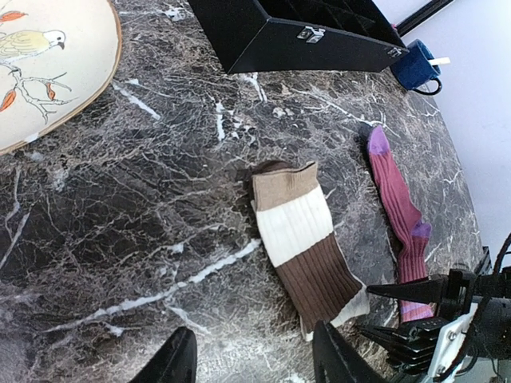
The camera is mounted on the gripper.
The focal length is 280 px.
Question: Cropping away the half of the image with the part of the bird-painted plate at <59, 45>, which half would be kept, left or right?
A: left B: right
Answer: B

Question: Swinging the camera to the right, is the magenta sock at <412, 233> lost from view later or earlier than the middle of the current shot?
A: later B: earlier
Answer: A

